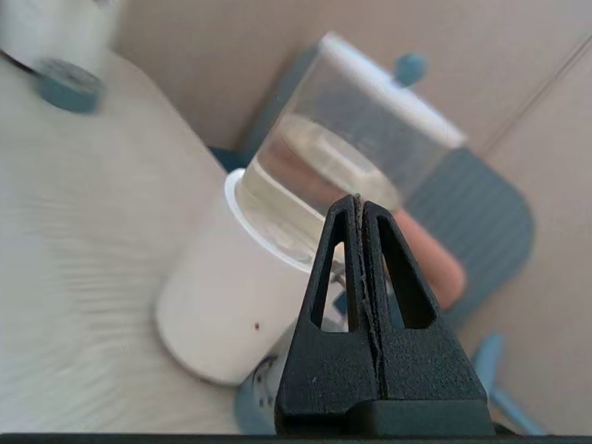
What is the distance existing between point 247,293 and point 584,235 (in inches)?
43.60

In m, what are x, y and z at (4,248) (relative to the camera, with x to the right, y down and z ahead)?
(-0.401, 0.037, 0.571)

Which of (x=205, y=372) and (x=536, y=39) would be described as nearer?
(x=205, y=372)

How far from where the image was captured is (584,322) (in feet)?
3.77

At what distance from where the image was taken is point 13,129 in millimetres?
775

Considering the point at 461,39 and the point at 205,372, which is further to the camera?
the point at 461,39

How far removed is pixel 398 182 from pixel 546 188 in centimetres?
96.9

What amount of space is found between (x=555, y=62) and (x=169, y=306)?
1.23m

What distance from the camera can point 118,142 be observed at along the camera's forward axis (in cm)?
93.1

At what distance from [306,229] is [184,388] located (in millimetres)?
286

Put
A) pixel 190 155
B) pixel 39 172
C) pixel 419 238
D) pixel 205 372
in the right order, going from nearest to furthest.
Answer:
pixel 205 372 → pixel 39 172 → pixel 190 155 → pixel 419 238

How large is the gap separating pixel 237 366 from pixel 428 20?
128.6cm

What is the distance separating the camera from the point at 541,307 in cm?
121.4

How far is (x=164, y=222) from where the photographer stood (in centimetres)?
79.8

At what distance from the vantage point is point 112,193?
0.78 m

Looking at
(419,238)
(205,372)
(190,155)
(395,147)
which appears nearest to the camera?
(395,147)

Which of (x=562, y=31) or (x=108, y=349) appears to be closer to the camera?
(x=108, y=349)

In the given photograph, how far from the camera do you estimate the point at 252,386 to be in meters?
0.55

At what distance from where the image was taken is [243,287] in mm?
490

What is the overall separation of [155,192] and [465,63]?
1048mm

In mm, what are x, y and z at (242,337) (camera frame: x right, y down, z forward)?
(-69, 149, 522)

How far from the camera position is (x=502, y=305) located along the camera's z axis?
128.3cm

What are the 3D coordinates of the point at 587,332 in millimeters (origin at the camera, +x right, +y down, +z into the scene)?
(878, 334, 1146)
